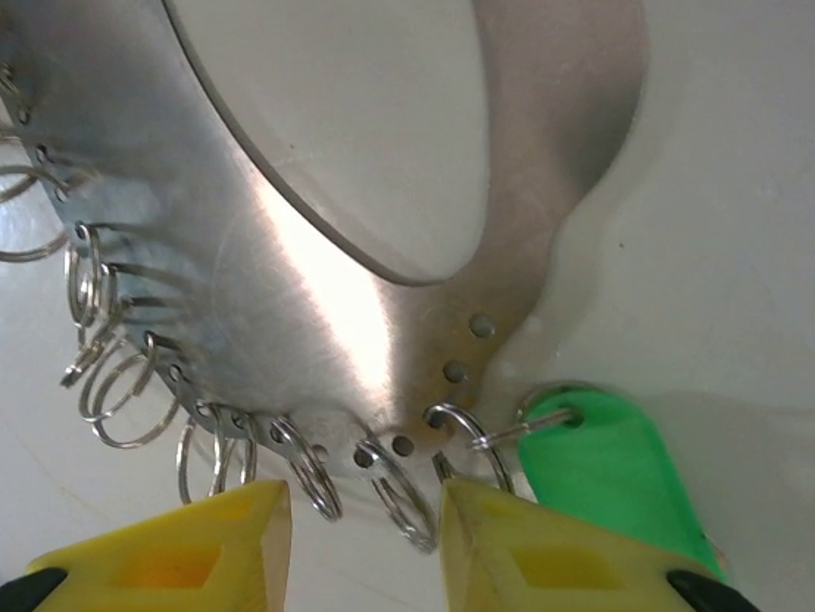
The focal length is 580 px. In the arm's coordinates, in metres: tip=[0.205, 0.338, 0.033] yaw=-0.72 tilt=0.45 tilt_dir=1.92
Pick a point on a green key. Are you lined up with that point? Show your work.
Green key: at (611, 471)
Spot straight below the gripper: (404, 455)
Offset right in the image ≈ 0.037 m
Offset up in the image ≈ 0.007 m (measured in the arm's xy plane; from this camera angle, the point appears below the landing spot)
Image right, in the arm's axes = (cos(yaw), sin(yaw)) = (cos(-0.72), sin(-0.72)) = (0.752, -0.659)
Image up, in the arm's axes = (-sin(yaw), cos(yaw)) = (0.659, 0.752)
Move = offset right * image right + offset up * image up = 0.037 * (0.752, -0.659) + 0.007 * (0.659, 0.752) = (0.032, -0.019) m
Goal = tip + move = (0.205, 0.338) + (0.032, -0.019) = (0.237, 0.319) m
Length of the move = sqrt(0.032^2 + (-0.019)^2) = 0.037 m
Lined up (within 0.02 m)? 0.037 >= 0.02, so no
